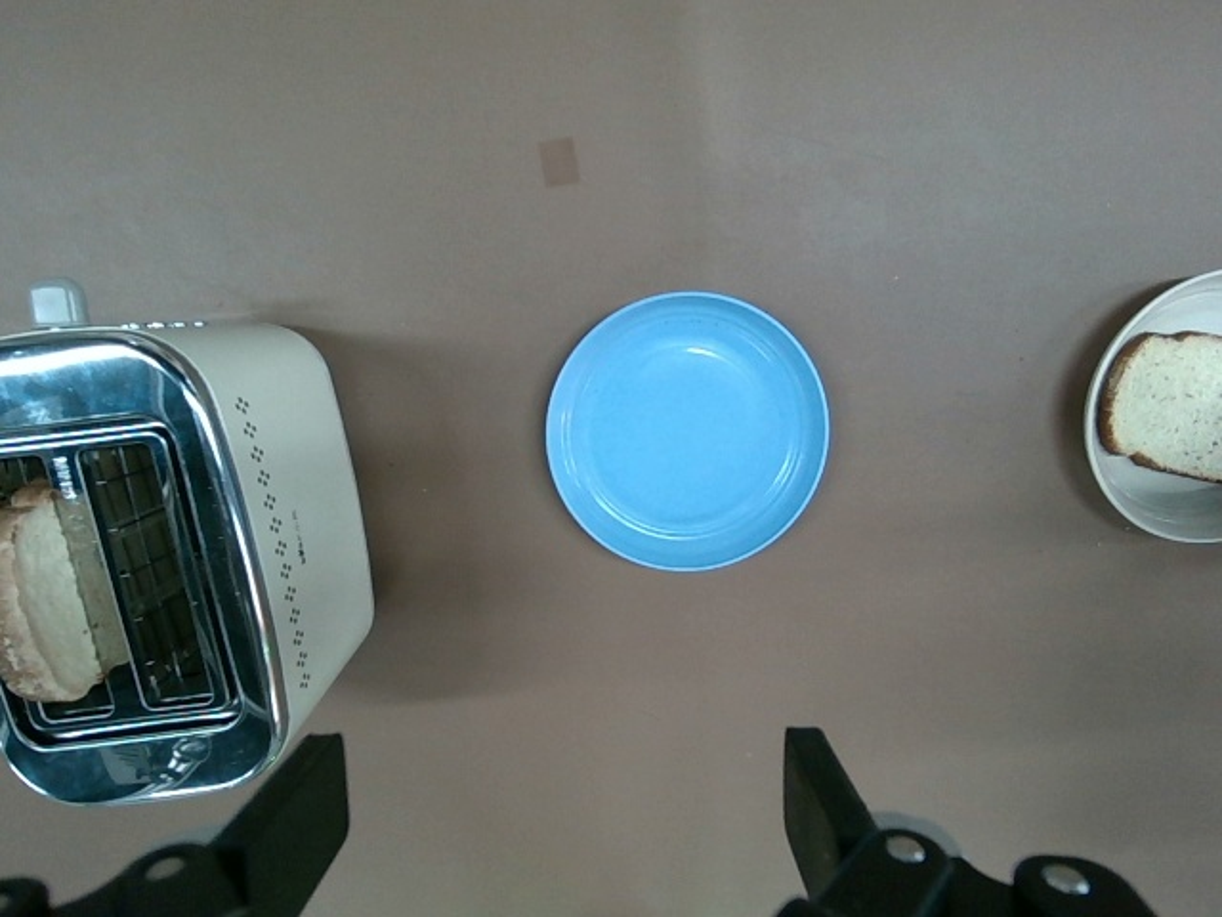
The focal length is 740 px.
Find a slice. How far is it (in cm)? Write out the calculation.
Pixel: (1159, 409)
Edges: (1159, 335), (1159, 470)
Size in the image = 470 − 335 = 135 px
Real size ≈ 9.9 cm
Distance = focal length × real size ÷ size in the image = 740 × 9.9 ÷ 135 = 54.3 cm
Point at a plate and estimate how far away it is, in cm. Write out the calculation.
Pixel: (690, 428)
Edges: (547, 431), (829, 431)
Size in the image = 829 − 547 = 282 px
Real size ≈ 20.0 cm
Distance = focal length × real size ÷ size in the image = 740 × 20.0 ÷ 282 = 52.5 cm
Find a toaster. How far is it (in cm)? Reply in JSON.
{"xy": [188, 434], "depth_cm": 35.2}
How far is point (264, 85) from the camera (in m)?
0.486
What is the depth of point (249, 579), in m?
0.372
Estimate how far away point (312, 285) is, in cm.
51.4
